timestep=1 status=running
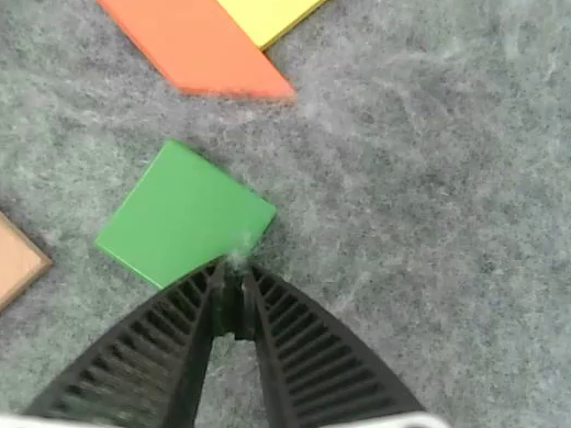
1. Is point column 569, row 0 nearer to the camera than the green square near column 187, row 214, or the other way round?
green square near column 187, row 214
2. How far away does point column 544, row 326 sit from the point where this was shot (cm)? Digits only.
15.9
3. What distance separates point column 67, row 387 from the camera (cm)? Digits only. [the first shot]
8.3
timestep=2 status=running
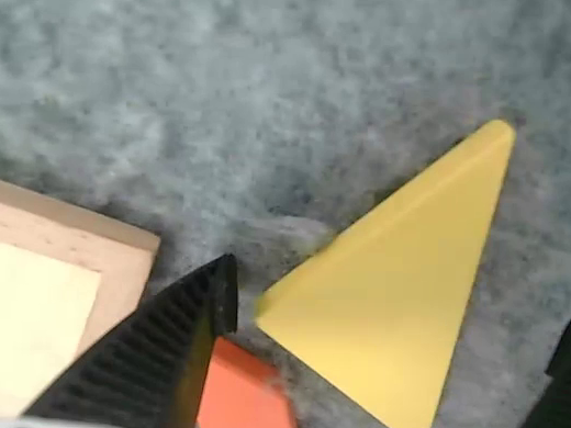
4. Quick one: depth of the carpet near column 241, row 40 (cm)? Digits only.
9.6
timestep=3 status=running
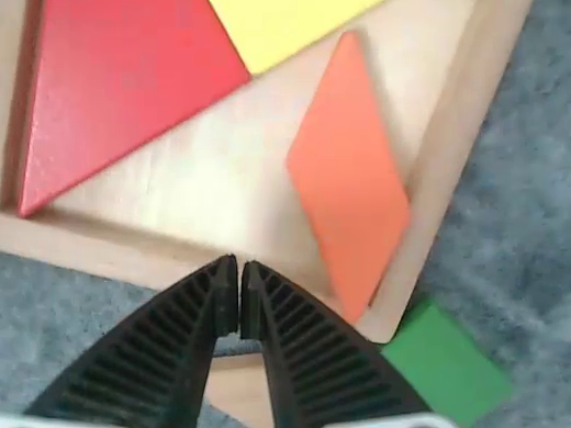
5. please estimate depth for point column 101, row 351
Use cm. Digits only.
8.9
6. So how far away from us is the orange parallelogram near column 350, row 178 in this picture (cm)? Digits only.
12.7
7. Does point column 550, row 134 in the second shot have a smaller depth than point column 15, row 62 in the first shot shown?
yes
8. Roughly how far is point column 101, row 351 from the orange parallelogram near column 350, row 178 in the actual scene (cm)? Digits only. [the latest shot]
7.1
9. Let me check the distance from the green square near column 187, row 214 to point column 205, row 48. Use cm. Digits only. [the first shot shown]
4.8
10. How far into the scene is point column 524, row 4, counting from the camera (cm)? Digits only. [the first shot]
17.0
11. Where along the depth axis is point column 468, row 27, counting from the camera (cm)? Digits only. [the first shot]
16.4
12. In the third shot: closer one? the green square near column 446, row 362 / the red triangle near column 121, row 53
red triangle
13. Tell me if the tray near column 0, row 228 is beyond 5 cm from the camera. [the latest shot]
yes
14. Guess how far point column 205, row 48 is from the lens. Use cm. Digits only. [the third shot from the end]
14.0
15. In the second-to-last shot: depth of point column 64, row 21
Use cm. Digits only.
9.4
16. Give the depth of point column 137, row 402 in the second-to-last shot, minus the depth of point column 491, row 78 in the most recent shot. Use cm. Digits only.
-3.9
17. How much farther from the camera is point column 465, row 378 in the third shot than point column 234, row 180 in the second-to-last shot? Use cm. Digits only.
3.4
